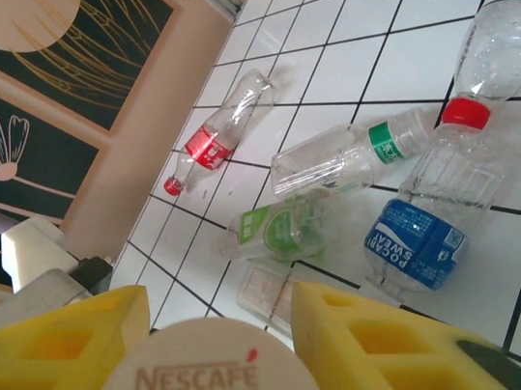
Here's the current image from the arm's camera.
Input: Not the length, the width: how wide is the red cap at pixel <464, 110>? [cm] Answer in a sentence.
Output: The width across the red cap at pixel <464, 110> works out to 2.1 cm.
